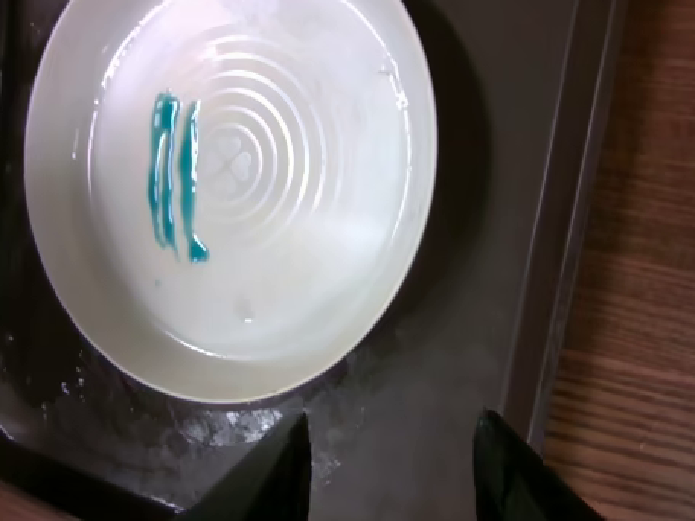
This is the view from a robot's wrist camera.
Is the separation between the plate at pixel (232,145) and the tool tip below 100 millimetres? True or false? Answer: false
